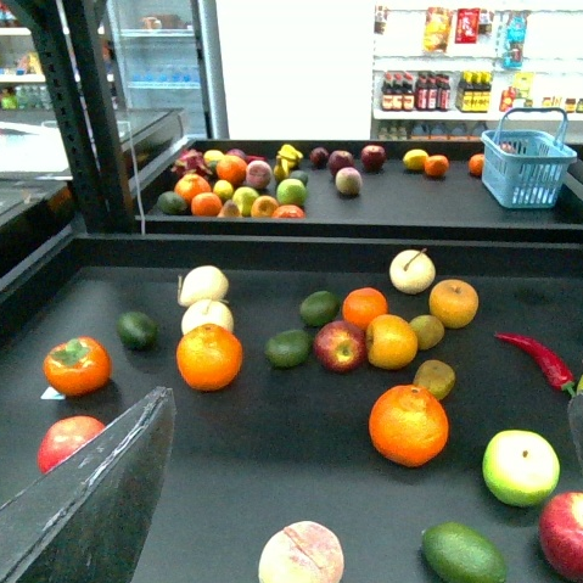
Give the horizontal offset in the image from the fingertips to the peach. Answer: 1.3 inches to the left
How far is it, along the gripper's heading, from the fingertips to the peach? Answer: Roughly 7.6 inches
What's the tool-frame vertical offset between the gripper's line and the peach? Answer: 14.1 inches down
